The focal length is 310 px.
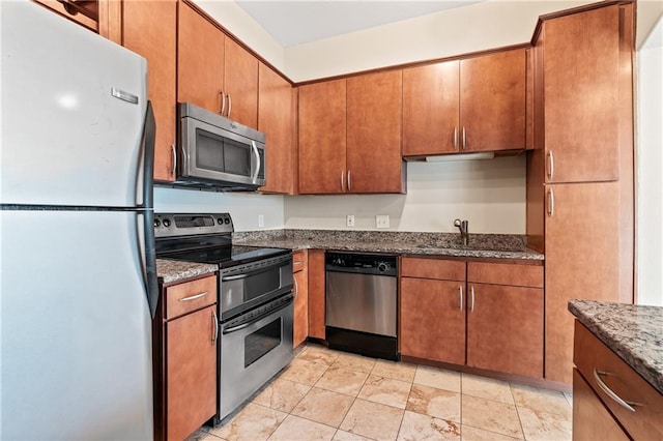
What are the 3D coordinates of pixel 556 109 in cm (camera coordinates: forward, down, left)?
(194, -69, -139)

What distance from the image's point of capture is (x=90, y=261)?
3.29 feet

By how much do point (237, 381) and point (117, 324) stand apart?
0.87m

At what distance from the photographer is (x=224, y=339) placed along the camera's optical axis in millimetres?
1640

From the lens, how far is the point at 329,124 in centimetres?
284

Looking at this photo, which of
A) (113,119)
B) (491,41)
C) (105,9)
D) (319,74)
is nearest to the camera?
(113,119)

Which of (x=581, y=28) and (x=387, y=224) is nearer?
(x=581, y=28)

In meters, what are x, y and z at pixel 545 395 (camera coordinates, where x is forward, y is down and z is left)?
(1.98, 1.11, -1.35)

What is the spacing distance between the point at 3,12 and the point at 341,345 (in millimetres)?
2530

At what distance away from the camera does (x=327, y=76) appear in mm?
3131

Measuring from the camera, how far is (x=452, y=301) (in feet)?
7.29

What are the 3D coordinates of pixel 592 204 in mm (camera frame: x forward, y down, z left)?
(1885, -97, -1566)

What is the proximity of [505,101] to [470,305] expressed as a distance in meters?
1.49

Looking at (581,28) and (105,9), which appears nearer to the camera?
(105,9)

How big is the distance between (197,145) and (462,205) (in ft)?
6.88

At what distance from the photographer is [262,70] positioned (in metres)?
2.49

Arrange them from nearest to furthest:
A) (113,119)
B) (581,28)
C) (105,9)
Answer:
(113,119) → (105,9) → (581,28)

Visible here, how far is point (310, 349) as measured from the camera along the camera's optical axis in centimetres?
265

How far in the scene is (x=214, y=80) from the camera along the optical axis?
2.00 meters

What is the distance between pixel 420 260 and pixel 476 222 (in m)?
0.70

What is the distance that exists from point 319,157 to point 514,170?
1.63m

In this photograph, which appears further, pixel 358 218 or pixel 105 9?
pixel 358 218

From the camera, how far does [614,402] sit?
2.31ft
